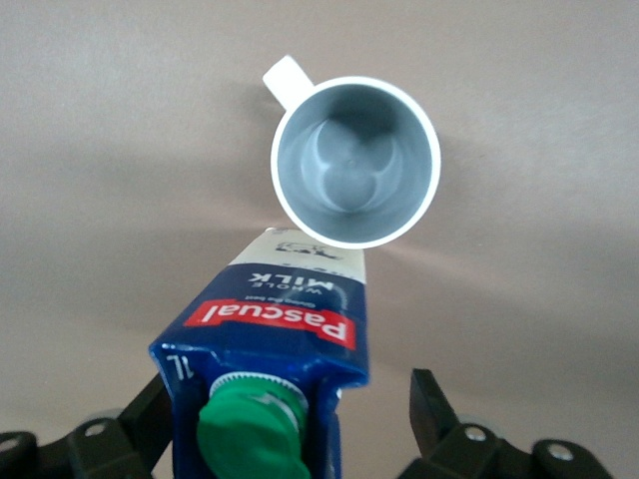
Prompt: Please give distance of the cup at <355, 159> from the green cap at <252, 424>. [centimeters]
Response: 21 centimeters.

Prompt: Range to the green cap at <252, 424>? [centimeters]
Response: 11 centimeters.

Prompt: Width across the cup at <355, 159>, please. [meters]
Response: 0.08 meters.

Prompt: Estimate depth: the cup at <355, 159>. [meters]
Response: 0.28 meters.

